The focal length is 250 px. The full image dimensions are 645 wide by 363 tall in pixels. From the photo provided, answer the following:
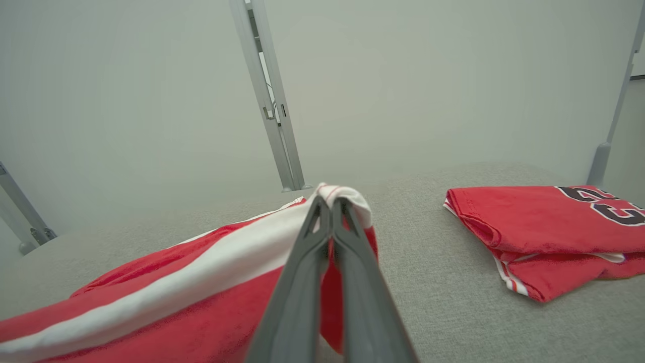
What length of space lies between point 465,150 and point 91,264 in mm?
919

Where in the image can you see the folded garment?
(549, 232)

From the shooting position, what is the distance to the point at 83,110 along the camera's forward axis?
2.452 ft

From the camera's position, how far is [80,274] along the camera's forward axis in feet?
1.18

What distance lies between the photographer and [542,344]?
0.18 meters

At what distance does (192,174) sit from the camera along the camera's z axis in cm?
82.4

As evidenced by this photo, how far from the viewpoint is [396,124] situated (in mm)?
733

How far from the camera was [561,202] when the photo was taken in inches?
11.07

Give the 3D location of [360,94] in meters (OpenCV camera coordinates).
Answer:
(0.109, -0.243, 0.701)

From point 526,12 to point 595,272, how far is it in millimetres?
692

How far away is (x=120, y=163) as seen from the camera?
81.8 centimetres

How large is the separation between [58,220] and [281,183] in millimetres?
919

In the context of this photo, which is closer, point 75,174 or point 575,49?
point 575,49

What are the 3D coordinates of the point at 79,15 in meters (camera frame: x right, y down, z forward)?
(-0.663, -0.453, 0.638)

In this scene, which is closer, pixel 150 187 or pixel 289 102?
pixel 289 102

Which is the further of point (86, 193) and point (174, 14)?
point (86, 193)

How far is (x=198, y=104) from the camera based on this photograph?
2.391 feet

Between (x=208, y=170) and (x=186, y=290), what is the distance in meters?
0.76
